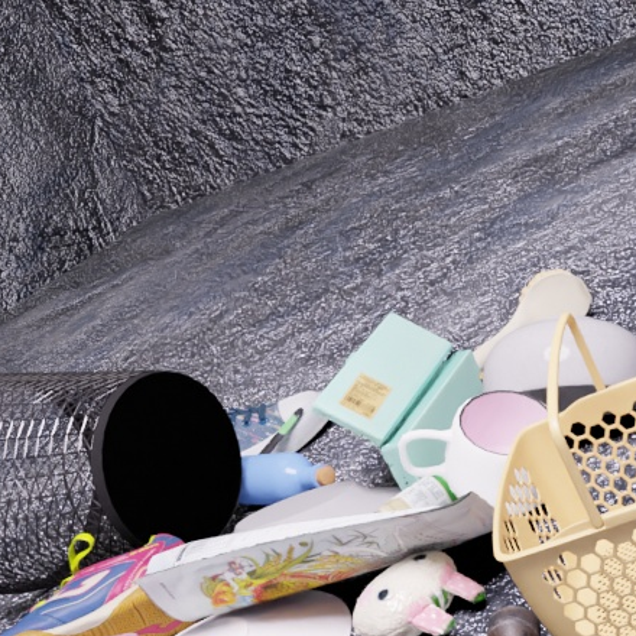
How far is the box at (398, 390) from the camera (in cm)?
113.3
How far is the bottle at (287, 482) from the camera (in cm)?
123.1
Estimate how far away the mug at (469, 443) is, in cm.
99.3
